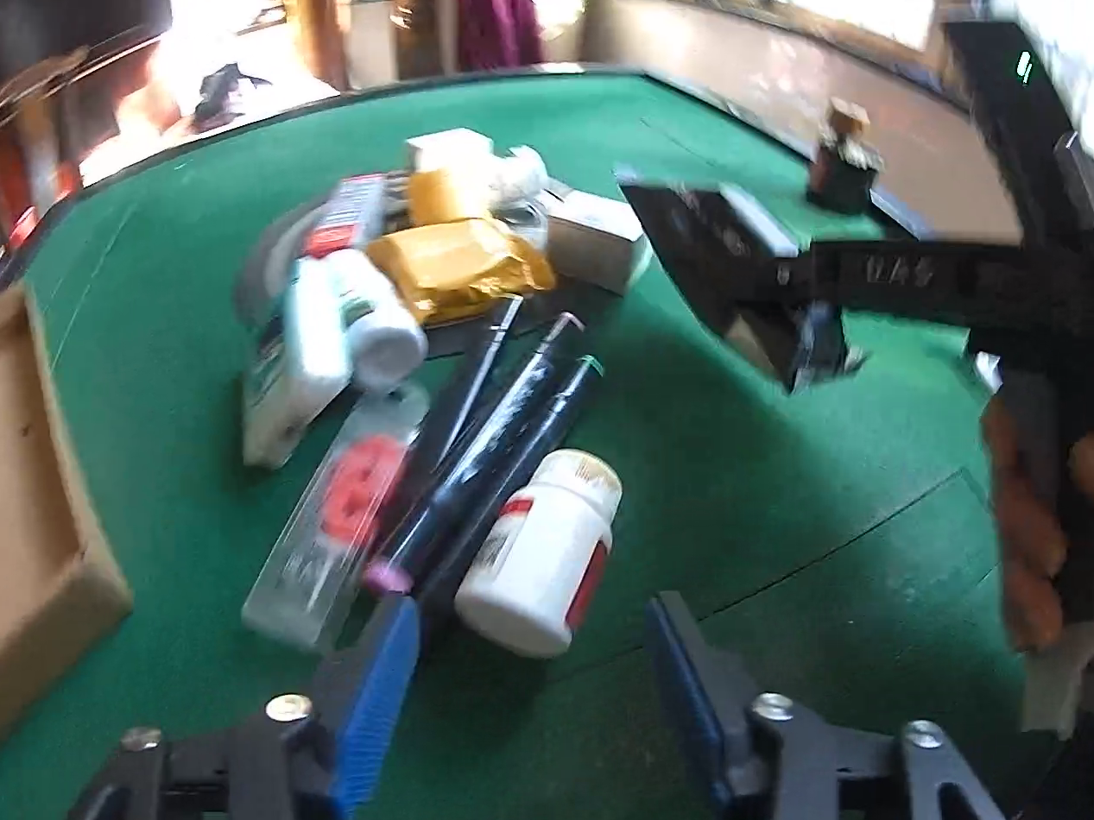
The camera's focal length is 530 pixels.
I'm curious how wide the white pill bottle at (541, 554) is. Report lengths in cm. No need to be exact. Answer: around 3 centimetres
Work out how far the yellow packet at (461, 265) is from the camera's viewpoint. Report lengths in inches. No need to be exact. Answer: around 9 inches
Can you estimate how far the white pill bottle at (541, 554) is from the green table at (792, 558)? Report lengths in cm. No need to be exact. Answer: around 10 centimetres
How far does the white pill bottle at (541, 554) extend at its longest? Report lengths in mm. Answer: around 63 millimetres
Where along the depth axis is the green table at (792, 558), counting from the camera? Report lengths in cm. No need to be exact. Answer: around 18 centimetres
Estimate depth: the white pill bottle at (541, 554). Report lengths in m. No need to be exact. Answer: around 0.14 metres
